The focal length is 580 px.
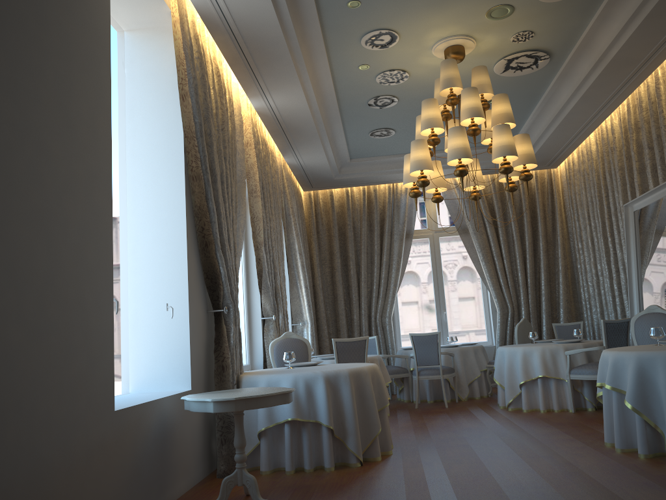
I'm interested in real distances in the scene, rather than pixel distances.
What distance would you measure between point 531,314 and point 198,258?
743cm

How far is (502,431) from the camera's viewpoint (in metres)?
6.16

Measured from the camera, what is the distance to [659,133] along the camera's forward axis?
24.0 ft

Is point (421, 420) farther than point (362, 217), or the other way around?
point (362, 217)

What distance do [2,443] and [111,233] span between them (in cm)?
149

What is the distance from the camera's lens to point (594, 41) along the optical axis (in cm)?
662

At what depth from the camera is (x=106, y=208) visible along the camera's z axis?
3.59 metres

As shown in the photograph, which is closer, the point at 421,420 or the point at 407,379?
the point at 421,420

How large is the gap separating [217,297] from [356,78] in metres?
3.48

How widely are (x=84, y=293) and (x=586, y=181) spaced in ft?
29.3

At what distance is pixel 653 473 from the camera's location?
13.5 feet

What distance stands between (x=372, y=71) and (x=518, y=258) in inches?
213

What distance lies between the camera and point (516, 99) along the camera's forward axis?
832cm

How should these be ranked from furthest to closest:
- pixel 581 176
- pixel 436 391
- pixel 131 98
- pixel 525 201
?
pixel 525 201 > pixel 581 176 > pixel 436 391 > pixel 131 98

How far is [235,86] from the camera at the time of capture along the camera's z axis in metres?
7.05

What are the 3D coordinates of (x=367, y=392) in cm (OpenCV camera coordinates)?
(31, 130, 526)

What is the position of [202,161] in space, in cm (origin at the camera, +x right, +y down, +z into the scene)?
(-118, -80, 520)

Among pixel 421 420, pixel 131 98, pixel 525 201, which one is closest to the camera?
pixel 131 98

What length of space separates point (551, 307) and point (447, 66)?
6119 mm

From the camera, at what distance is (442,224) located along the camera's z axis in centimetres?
1811

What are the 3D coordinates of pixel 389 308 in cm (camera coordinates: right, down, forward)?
(106, 111, 1091)

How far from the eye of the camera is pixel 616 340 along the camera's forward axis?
6.88 m

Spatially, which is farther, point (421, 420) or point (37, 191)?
point (421, 420)
